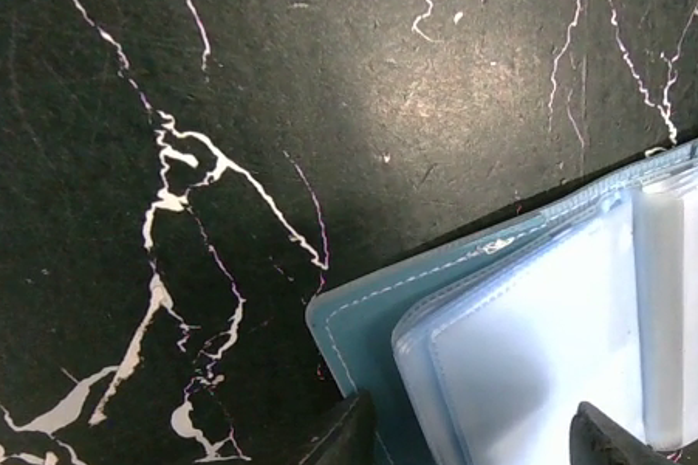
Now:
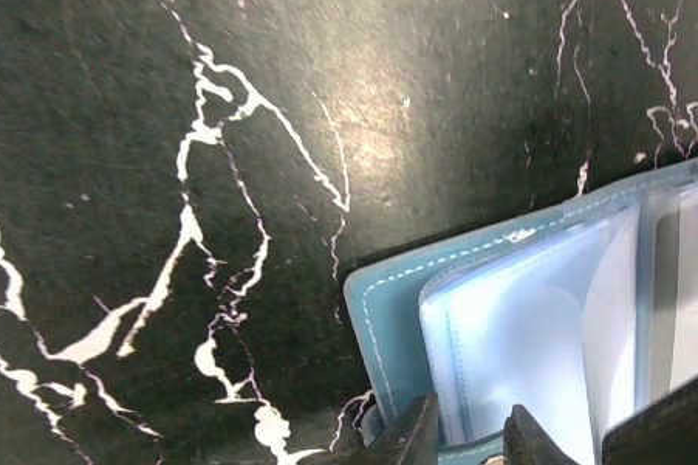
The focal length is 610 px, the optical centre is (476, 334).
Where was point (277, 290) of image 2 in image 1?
[255, 351]
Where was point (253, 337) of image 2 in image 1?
[231, 397]
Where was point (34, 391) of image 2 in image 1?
[3, 462]
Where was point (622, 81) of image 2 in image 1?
[619, 123]
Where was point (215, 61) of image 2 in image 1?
[179, 127]
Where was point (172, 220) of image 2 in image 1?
[140, 289]
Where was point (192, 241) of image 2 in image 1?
[162, 308]
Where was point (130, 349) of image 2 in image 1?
[102, 416]
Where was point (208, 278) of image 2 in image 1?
[181, 343]
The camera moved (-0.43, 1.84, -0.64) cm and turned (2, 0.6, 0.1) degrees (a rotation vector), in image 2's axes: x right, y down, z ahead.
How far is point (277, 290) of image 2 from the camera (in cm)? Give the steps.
Match in image 1: (255, 351)
Lens distortion: small
Without the rotation = (255, 351) rotated by (-2, -0.6, -0.1) degrees = (247, 373)
Disparity in y = 373 - 290 = 83 px
Pixels from centre = 373 - 334 = 39 px
Depth = (focal length × move down - pixels from centre × move ahead) / disparity = (610 × 1.84 - 39 × (-0.64)) / 83 = (1122.4 - (-24.96)) / 83 = 1147.36 / 83 = 13.8 cm
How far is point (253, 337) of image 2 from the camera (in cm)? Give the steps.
Match in image 1: (231, 397)
Lens distortion: small
Without the rotation = (231, 397) rotated by (-2, -0.6, -0.1) degrees = (223, 419)
Disparity in y = 419 - 337 = 82 px
Pixels from centre = 419 - 334 = 85 px
Depth = (focal length × move down - pixels from centre × move ahead) / disparity = (610 × 1.84 - 85 × (-0.64)) / 82 = (1122.4 - (-54.4)) / 82 = 1176.8 / 82 = 14.4 cm
